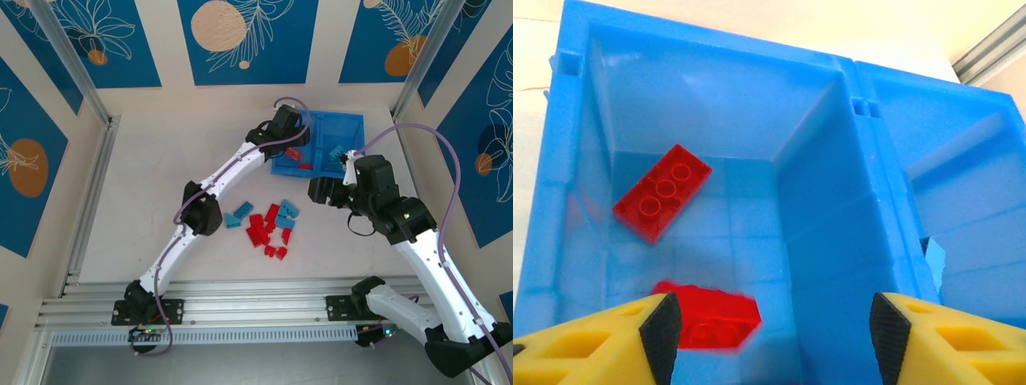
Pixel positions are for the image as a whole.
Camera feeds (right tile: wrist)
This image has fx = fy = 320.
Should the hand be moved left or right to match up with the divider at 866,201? Right.
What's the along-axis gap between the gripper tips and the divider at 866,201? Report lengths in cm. About 7.5 cm.
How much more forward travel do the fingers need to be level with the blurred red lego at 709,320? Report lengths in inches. About 2.1 in.
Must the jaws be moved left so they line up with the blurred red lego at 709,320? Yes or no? Yes.
